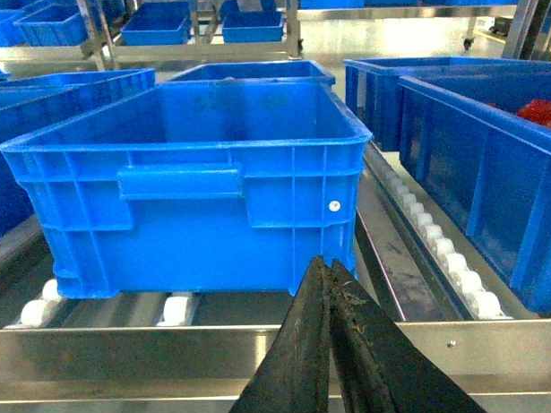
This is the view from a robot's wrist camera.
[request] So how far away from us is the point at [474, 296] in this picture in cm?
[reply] 37.1 centimeters
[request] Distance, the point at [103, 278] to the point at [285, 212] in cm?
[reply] 19.7 centimeters
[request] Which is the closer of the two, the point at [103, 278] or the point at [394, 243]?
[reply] The point at [103, 278]
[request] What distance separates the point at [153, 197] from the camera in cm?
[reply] 29.7 centimeters
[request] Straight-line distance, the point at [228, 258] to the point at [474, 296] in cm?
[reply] 26.0 centimeters
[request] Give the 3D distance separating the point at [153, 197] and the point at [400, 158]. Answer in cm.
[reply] 55.3 centimeters
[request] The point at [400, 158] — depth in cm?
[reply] 71.5 centimeters
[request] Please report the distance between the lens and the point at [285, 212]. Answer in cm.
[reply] 31.9 centimeters
